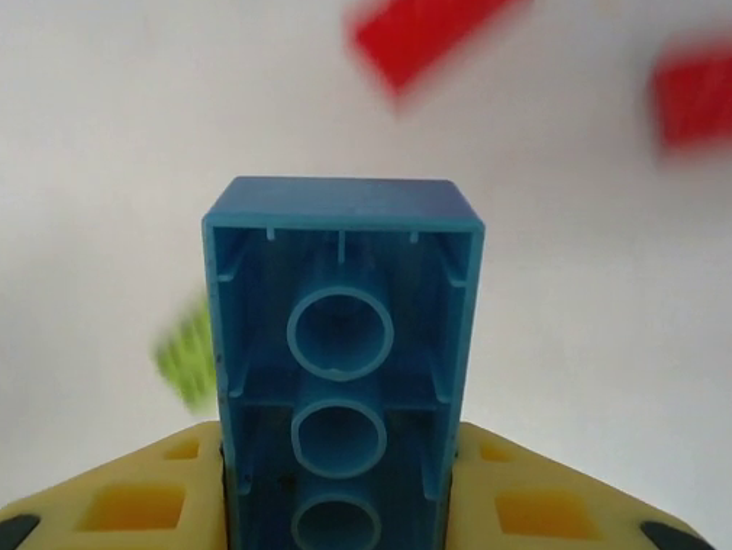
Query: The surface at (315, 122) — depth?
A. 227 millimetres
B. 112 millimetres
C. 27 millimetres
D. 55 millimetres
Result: A. 227 millimetres
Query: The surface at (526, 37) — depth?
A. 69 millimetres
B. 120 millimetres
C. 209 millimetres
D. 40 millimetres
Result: C. 209 millimetres
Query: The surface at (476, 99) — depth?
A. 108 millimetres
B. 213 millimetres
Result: B. 213 millimetres
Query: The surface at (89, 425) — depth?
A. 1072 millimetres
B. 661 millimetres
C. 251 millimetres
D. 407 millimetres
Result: C. 251 millimetres
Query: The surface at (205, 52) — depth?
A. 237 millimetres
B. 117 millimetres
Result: A. 237 millimetres
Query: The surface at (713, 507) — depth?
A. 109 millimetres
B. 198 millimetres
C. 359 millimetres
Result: B. 198 millimetres
